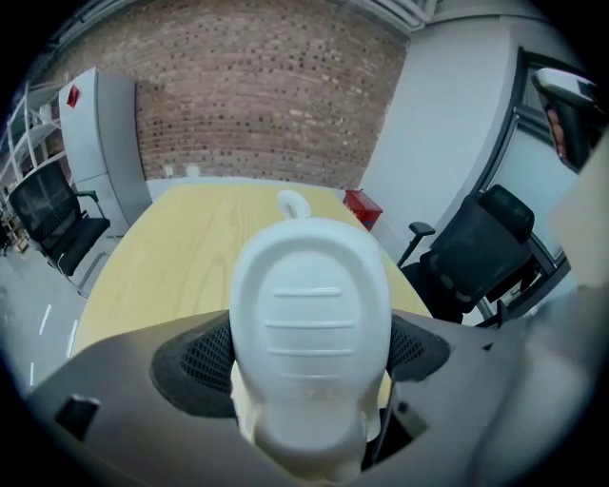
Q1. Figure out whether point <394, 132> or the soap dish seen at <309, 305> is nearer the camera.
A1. the soap dish seen at <309, 305>

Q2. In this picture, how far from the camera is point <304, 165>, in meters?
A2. around 1.447 meters

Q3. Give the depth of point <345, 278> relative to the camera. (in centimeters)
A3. around 7.9 centimeters

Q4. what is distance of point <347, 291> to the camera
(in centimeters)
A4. around 7.8 centimeters

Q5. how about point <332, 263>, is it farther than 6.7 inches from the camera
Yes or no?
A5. no

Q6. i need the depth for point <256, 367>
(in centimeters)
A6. around 7.5 centimeters

